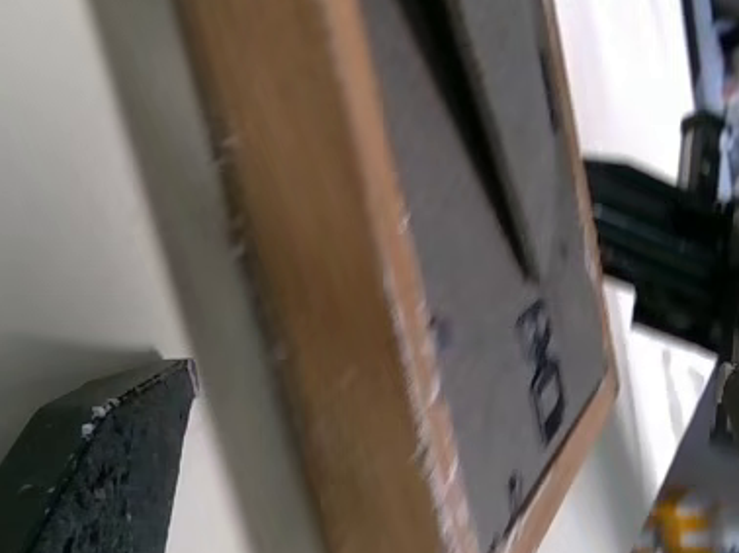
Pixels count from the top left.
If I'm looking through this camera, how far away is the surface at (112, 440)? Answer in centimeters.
7.3 centimeters

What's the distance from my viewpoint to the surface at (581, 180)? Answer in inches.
7.1 inches

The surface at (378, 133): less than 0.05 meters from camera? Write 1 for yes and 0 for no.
0

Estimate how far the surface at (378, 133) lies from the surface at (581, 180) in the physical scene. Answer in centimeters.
9.7 centimeters

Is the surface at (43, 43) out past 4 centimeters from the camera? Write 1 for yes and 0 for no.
1

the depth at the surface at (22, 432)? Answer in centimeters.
7.2 centimeters

